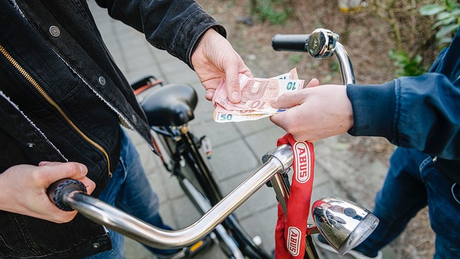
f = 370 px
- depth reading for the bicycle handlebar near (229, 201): 47.7 cm
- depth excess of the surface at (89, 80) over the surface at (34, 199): 16.4 cm
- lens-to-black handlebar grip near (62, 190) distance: 46.2 cm
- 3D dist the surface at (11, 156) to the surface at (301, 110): 44.6 cm
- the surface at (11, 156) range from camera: 56.7 cm
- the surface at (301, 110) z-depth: 51.3 cm
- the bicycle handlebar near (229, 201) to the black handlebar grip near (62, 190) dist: 21.1 cm
